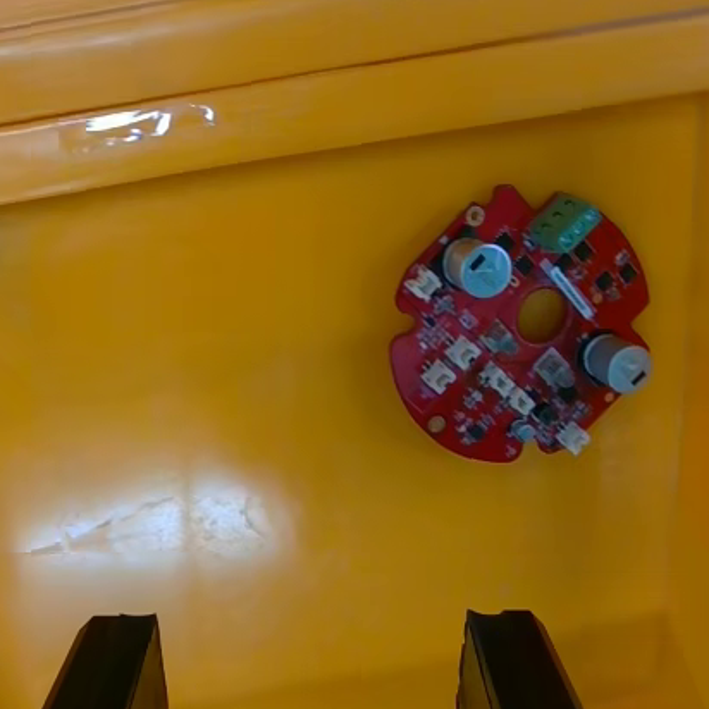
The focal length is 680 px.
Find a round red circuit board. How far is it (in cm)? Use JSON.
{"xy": [470, 376], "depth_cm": 22.1}
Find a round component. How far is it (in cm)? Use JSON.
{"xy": [610, 360], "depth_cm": 21.3}
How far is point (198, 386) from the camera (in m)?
0.23
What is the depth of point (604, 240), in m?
0.22
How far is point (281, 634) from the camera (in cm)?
27.4
